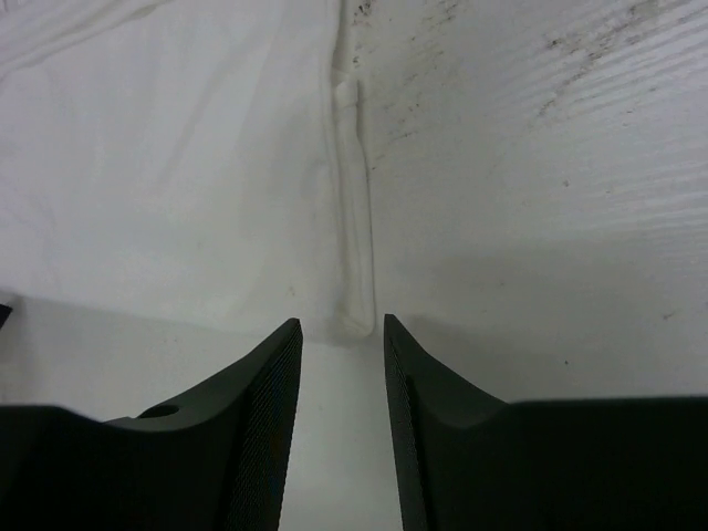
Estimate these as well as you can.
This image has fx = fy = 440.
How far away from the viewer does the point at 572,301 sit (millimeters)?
135 millimeters.

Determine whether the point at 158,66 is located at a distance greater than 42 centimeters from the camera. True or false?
false

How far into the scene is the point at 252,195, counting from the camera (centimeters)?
That's 19.6 centimeters.

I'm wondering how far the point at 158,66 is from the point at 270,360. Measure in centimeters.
Roughly 17.9 centimeters.

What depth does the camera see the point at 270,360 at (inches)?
Roughly 4.1 inches.

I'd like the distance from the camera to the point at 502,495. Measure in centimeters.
I'd say 4.1 centimeters.

